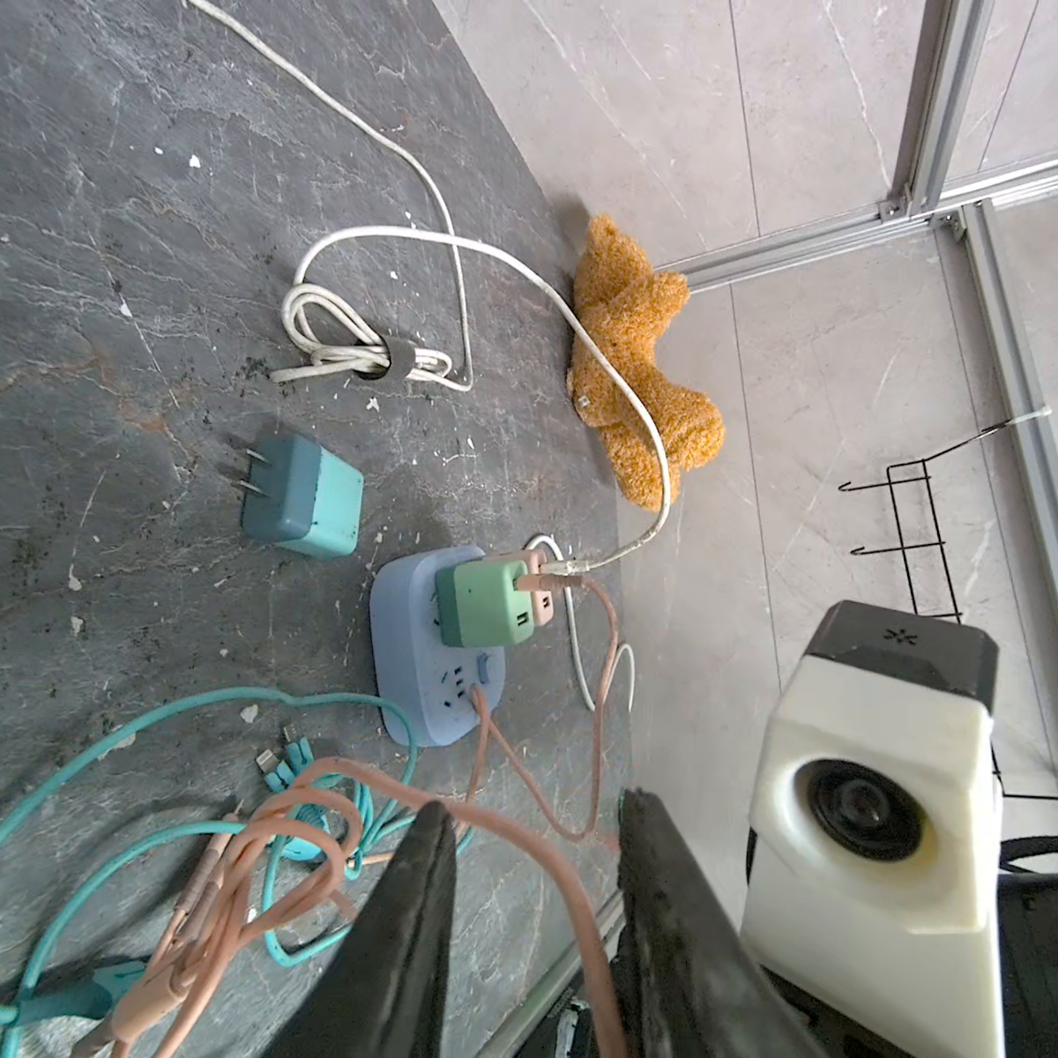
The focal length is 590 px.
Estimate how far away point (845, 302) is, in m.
0.78
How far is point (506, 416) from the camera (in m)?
0.51
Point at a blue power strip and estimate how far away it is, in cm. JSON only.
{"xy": [427, 674], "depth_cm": 30.8}
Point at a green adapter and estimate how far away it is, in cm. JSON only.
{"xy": [485, 611], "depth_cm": 30.9}
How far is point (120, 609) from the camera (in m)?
0.20
